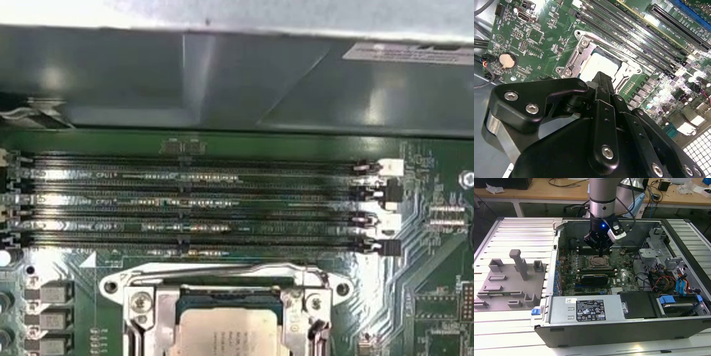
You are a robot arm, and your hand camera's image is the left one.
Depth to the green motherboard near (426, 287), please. roughly 0.214 m
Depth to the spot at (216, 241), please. roughly 0.205 m
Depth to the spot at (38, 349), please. roughly 0.197 m
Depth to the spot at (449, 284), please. roughly 0.215 m
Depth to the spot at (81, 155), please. roughly 0.201 m
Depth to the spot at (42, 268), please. roughly 0.199 m
